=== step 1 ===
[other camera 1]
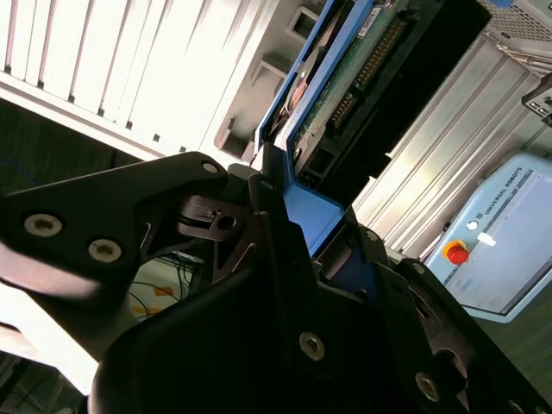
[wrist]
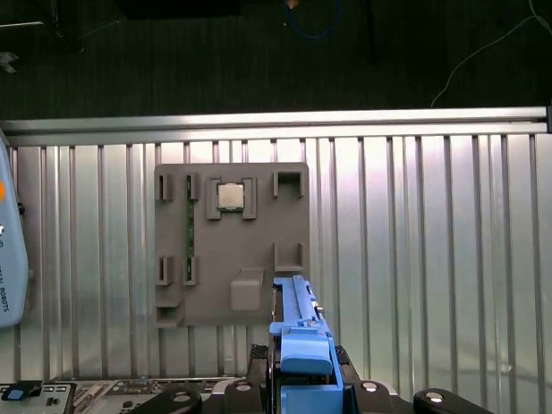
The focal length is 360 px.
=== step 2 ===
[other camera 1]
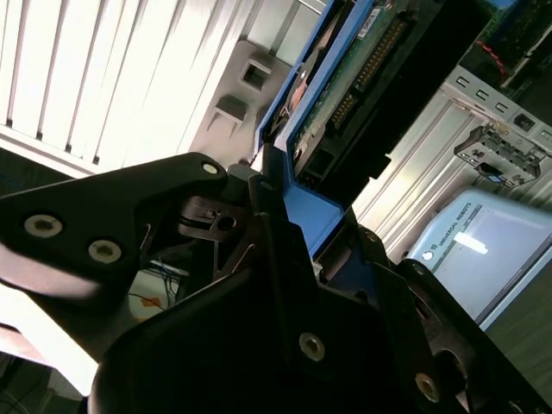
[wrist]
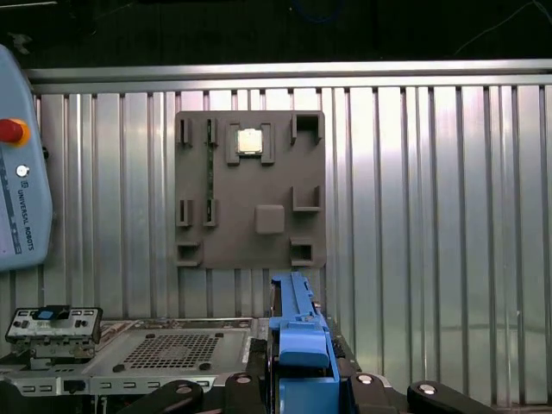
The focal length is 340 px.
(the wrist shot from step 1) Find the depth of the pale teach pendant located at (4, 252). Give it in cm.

Maybe 43.9 cm.

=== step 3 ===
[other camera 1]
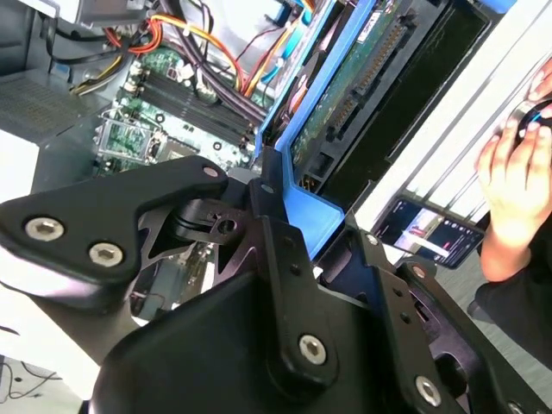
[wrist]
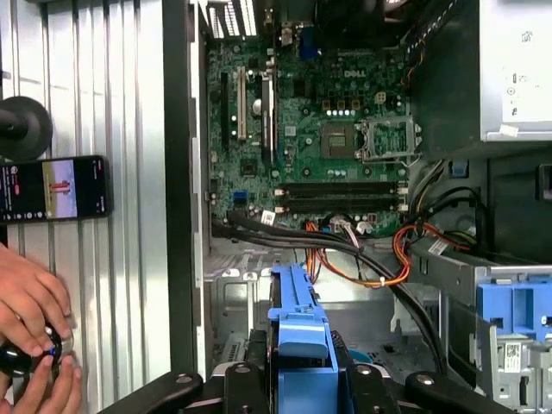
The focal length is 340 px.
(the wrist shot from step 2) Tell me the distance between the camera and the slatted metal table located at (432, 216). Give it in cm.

Maybe 47.6 cm.

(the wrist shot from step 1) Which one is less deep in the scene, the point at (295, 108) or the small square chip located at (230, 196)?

The small square chip located at (230, 196), it seems.

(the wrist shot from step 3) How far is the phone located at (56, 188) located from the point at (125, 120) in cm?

My estimate is 12.3 cm.

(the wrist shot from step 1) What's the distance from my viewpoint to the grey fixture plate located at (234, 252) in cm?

I'd say 46.9 cm.

